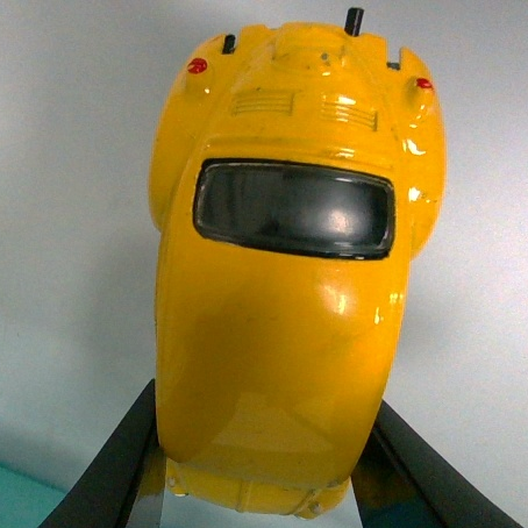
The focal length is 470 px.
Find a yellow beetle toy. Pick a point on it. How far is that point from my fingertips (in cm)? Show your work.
Where the fingertips would meet: pixel (245, 383), depth: about 10.2 cm
Yellow beetle toy: pixel (299, 163), depth: about 6.2 cm
Forward = object depth - fingertip depth = 6.2 - 10.2 = -4.0 cm
Right of the fingertips: about 0.4 cm
Down from the fingertips: about -3.8 cm
Straight-line distance = sqrt(forward^2 + right^2 + down^2) = sqrt((-4.0)^2 + 0.4^2 + (-3.8)^2) = 5.5 cm
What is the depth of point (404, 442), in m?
0.074
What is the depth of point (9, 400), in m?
0.182
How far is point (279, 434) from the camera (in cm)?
7.1
